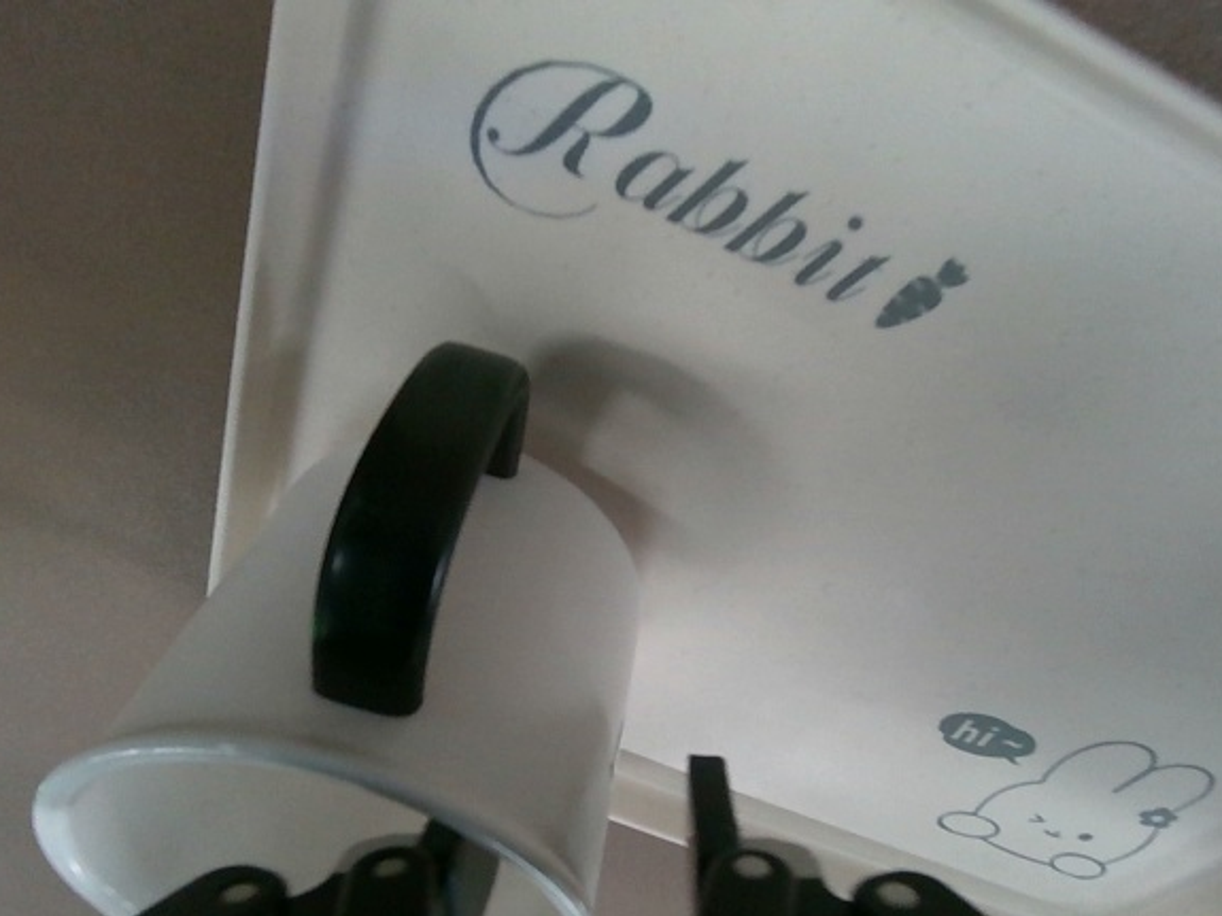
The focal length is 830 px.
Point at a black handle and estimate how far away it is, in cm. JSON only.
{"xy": [413, 704], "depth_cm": 11.7}
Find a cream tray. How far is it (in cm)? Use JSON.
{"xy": [976, 489], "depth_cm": 17.0}
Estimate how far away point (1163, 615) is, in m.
0.18
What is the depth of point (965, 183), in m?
0.13
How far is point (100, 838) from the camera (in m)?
0.14
